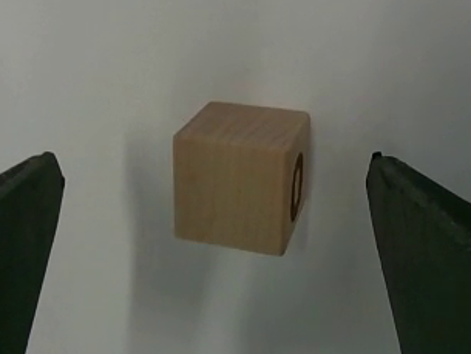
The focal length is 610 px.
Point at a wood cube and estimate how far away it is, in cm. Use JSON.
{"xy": [241, 156], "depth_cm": 14.6}
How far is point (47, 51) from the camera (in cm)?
18.6
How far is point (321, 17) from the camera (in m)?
0.160
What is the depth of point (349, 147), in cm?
16.7
